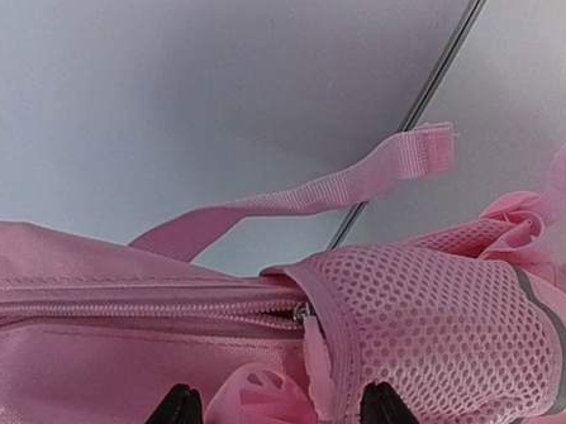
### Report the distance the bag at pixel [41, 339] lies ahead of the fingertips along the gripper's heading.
The approach depth from the fingertips to the bag at pixel [41, 339] is about 2.2 centimetres.

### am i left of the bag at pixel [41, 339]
no

